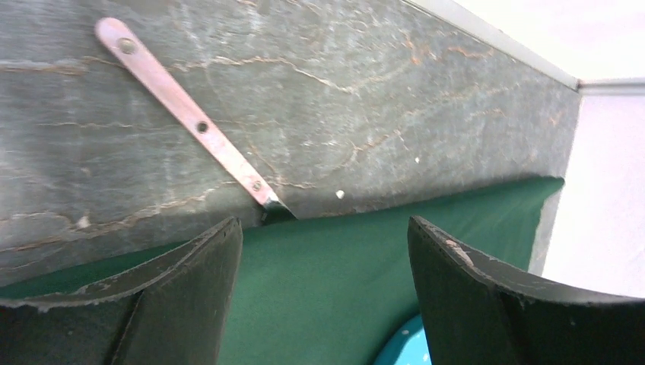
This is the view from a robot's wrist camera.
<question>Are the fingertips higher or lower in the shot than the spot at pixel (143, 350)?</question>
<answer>The fingertips are higher in the shot.</answer>
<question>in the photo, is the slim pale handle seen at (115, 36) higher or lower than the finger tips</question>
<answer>The slim pale handle seen at (115, 36) is higher in the photo.</answer>
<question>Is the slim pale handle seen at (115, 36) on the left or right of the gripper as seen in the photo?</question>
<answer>I'd say left.</answer>
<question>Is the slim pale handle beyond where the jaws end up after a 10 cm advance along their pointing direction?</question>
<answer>No</answer>
